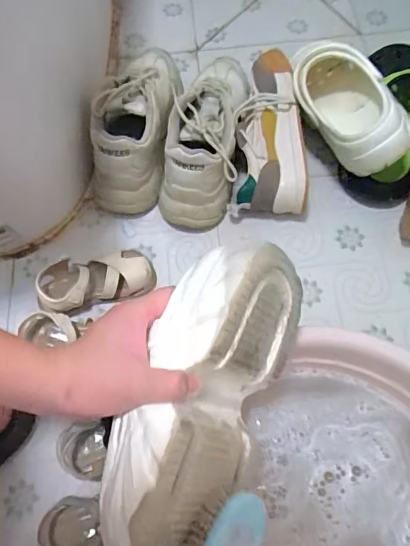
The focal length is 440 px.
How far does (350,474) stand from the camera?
429 mm

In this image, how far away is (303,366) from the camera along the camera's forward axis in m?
0.47

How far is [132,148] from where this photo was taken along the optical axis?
585mm

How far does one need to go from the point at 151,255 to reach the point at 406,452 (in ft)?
1.32

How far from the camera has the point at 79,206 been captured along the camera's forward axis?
68.0cm

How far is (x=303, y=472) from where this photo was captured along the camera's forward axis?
1.421ft

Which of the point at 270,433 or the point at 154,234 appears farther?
the point at 154,234

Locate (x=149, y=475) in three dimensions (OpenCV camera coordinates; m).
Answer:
(-0.036, 0.132, 0.287)

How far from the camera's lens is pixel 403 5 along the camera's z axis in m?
0.82

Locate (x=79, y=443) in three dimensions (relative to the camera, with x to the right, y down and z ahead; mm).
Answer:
(-148, 201, 519)

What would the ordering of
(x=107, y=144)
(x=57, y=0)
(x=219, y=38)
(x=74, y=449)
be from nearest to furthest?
(x=74, y=449)
(x=107, y=144)
(x=219, y=38)
(x=57, y=0)

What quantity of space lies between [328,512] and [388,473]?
0.231 feet

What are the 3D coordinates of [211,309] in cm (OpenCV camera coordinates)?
(0.5, 2.7, 32.5)

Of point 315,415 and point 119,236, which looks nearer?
point 315,415

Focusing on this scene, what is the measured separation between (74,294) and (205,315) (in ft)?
0.98

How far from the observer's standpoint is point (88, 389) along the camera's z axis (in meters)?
0.31

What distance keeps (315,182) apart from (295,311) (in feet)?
1.14

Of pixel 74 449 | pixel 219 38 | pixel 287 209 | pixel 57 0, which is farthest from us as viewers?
pixel 57 0

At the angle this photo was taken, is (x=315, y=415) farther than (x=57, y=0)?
No

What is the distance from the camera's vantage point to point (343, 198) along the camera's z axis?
66.0 centimetres

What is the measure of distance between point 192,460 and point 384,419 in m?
0.24

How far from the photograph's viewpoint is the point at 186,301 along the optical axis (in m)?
0.35

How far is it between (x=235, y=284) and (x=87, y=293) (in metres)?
0.34
